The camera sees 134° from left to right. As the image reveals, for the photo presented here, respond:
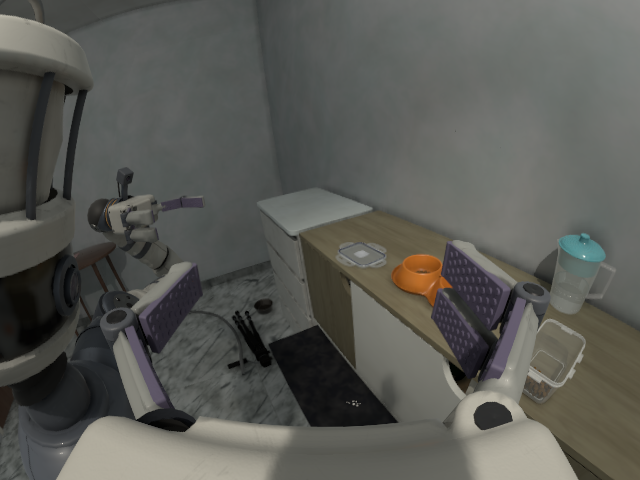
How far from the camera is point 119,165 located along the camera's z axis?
5.835 feet

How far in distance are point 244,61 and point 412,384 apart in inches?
98.27

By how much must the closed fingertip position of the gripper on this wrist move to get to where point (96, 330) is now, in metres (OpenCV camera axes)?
(-0.283, 0.094, 0.123)

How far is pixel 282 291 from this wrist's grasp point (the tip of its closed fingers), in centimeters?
155.5

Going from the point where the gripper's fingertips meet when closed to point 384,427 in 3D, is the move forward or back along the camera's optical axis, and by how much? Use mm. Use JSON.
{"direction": "back", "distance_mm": 91}

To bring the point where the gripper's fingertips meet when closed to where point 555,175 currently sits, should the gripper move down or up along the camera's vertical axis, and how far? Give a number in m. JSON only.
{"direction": "up", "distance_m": 0.172}

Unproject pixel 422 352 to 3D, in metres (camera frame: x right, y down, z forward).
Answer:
(0.212, 0.233, 0.506)

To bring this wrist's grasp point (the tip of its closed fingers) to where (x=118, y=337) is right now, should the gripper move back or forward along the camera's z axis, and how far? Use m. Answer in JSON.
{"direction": "back", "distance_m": 0.058}

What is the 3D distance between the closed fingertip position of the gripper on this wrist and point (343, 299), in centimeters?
71.2

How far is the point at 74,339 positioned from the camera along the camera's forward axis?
1.743m

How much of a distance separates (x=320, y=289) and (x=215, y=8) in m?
2.455

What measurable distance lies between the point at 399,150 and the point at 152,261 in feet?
2.914

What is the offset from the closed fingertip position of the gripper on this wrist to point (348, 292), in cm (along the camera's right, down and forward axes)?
(8.2, 13.1, 64.6)

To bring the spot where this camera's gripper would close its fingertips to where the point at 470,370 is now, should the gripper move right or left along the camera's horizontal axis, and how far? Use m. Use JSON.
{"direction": "right", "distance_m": 0.061}

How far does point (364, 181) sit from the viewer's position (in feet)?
4.077

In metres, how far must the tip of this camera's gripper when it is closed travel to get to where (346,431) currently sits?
0.092

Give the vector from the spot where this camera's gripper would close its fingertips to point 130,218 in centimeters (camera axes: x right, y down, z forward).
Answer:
(-26.7, -5.1, 19.2)

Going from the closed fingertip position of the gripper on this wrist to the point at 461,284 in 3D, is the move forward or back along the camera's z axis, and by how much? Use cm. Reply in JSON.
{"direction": "back", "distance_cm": 2.3}

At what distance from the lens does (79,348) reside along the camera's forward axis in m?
0.220

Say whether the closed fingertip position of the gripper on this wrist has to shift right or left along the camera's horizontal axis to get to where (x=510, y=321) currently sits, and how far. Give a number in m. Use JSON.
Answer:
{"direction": "right", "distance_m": 0.053}
